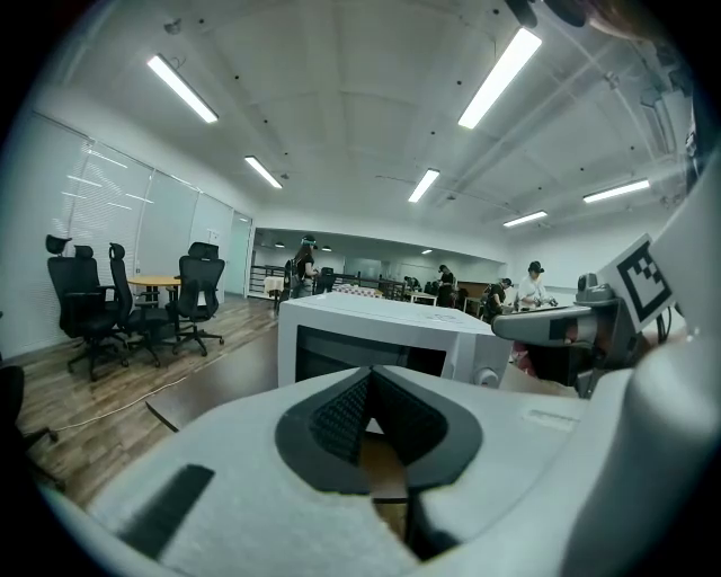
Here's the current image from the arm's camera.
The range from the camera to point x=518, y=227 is 432 centimetres.
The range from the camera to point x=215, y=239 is 313 centimetres.
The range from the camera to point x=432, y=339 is 27 centimetres.
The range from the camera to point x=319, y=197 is 467 centimetres.
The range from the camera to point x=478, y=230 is 483 centimetres.
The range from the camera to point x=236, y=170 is 313 centimetres.
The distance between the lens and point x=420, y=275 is 593 centimetres.
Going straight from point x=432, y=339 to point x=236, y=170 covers 527 centimetres.
